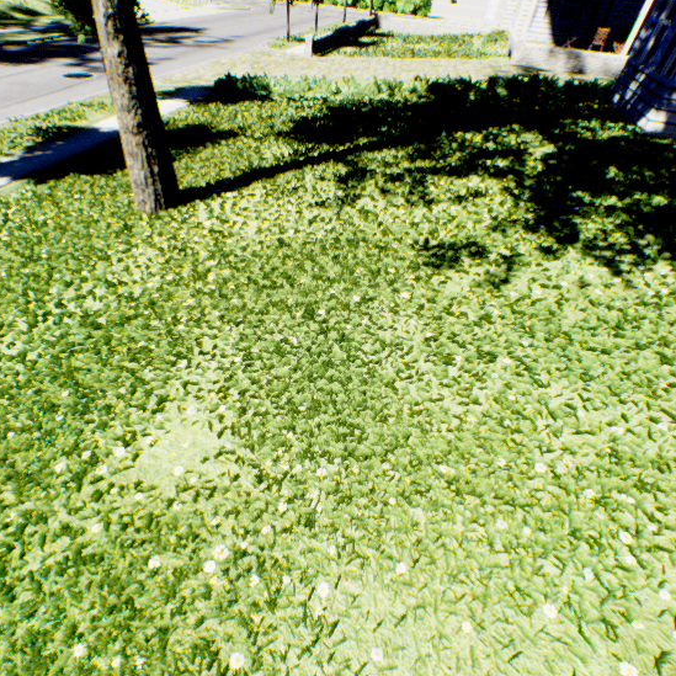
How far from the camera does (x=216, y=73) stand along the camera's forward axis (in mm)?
17822

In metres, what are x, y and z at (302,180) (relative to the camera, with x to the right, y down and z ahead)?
(-0.74, -3.19, 8.11)

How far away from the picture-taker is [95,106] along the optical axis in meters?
12.7

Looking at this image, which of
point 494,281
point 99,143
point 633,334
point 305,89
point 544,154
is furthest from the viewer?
point 305,89

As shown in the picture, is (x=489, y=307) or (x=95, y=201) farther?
(x=95, y=201)

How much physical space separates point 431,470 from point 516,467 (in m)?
0.71

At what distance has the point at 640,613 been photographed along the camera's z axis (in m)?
2.56

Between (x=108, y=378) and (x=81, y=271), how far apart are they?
268cm

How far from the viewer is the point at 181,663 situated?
231 centimetres

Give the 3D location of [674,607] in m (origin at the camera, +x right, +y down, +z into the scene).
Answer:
(2.14, 1.73, 2.55)

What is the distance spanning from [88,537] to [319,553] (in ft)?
5.80

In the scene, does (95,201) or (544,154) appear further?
(544,154)

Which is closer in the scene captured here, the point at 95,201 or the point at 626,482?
the point at 626,482

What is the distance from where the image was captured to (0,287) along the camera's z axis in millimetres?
5429

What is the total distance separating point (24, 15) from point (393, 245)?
3321 cm

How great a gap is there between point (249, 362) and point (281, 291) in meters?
1.36

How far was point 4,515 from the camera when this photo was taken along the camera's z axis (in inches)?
116

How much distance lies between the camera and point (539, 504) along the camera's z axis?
3042 mm

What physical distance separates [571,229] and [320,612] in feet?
21.3

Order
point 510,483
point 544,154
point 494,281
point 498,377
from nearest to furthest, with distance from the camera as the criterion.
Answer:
point 510,483
point 498,377
point 494,281
point 544,154

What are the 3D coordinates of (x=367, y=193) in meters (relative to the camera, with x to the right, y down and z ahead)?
(0.55, -2.72, 7.62)

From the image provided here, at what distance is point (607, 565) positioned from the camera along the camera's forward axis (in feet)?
8.93

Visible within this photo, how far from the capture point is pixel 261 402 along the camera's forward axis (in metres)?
3.75
